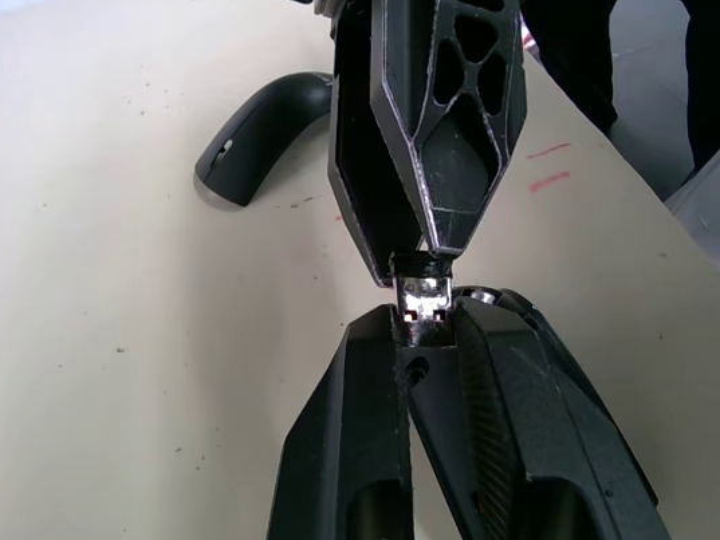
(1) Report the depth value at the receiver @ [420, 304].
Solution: 0.101 m
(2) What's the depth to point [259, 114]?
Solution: 0.299 m
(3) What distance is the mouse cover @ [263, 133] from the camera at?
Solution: 0.295 m
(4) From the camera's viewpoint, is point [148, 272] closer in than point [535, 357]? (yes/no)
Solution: no
